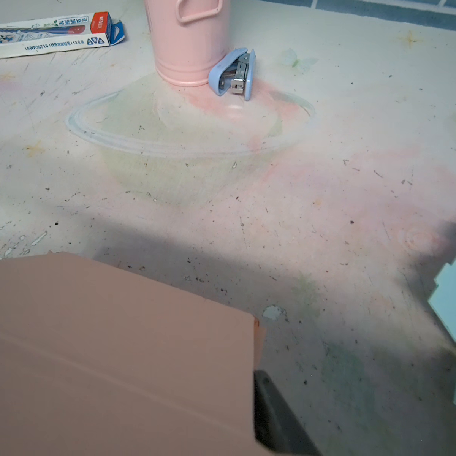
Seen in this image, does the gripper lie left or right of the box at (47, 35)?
right
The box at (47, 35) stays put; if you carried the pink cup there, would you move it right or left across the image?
left
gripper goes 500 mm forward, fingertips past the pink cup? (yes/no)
Yes
